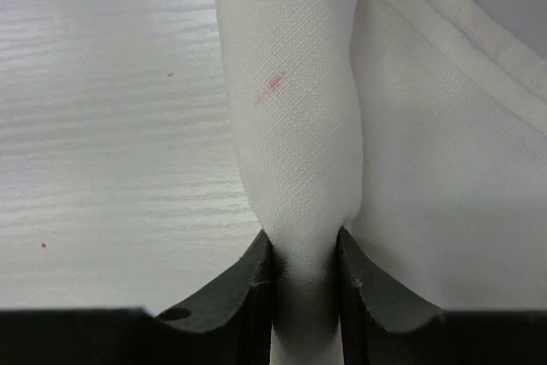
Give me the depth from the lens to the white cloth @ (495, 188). 0.141 meters.
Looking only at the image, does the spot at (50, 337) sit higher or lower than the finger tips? Lower.
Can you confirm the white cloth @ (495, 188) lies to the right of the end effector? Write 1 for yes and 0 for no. 1
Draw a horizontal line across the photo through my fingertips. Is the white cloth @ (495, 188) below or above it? Above.
